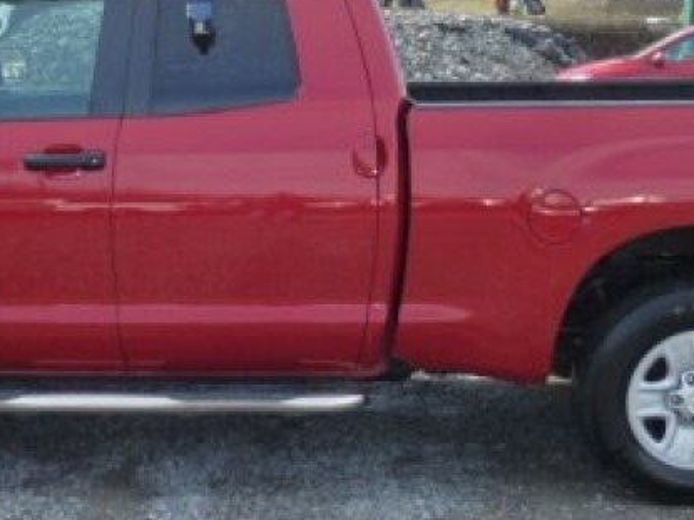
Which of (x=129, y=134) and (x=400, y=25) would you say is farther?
(x=400, y=25)

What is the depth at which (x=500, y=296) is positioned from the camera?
481cm

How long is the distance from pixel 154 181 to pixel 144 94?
13.0 inches

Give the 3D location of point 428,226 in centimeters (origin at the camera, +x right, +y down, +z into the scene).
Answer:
(28, -12, 474)

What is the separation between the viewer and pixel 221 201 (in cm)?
469

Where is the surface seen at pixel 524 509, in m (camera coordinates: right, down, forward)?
(0.62, 0.87, 4.93)

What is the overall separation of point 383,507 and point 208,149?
141cm

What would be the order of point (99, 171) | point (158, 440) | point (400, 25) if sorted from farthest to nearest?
point (400, 25), point (158, 440), point (99, 171)

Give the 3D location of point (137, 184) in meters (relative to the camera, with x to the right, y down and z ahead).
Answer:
(-0.72, -0.26, 4.68)

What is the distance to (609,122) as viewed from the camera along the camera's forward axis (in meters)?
4.76

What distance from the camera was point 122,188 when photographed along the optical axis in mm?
4684

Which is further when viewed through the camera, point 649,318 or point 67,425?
point 67,425

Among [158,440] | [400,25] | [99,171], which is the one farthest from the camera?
[400,25]

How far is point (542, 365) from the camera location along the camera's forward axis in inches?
194

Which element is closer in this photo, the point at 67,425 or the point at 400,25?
the point at 67,425

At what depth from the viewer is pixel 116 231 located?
471 centimetres

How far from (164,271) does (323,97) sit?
2.68 ft

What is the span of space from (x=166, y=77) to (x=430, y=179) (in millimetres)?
993

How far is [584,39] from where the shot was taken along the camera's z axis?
95.7ft

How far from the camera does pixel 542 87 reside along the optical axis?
598cm

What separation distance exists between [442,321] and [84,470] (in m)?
1.50

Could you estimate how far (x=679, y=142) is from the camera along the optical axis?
15.6 feet

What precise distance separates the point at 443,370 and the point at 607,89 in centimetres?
171
